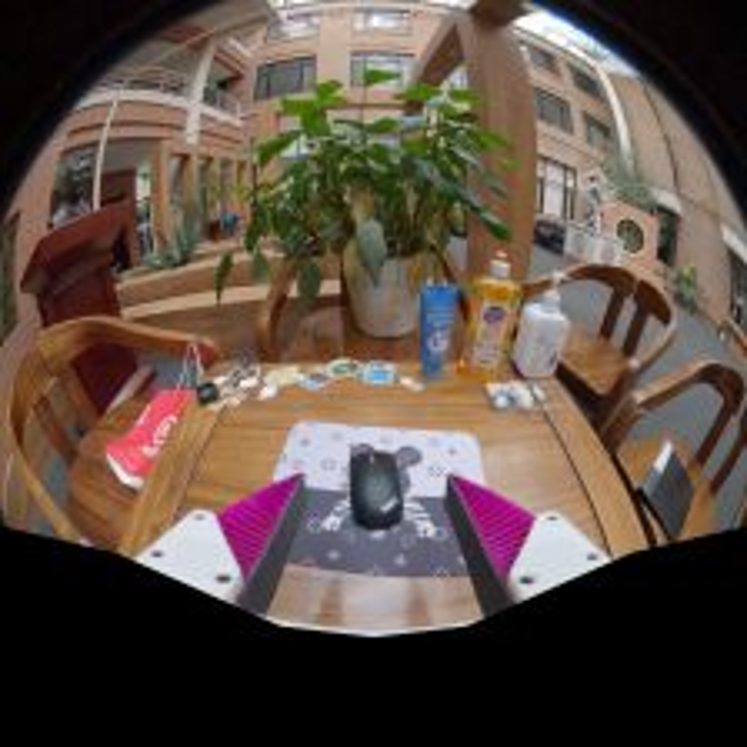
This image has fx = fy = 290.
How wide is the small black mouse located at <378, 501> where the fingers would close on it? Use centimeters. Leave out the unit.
4.8

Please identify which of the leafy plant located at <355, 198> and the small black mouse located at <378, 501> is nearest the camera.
small black mouse

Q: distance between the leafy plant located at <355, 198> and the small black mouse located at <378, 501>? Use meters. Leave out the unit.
0.735

